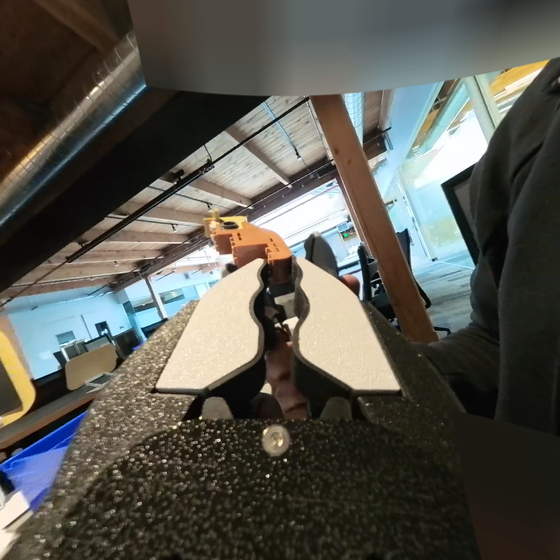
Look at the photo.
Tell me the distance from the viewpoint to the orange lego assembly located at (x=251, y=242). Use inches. 5.7 inches.
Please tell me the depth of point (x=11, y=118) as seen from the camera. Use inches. Roughly 82.9 inches from the viewpoint.
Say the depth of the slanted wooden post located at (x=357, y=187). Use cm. That's 157.0 centimetres.
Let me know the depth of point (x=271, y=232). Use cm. Its depth is about 15.5 centimetres.
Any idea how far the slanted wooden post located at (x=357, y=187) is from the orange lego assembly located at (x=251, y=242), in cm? Roughly 163.4 centimetres in a straight line.
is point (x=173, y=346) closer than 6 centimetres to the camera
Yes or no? no
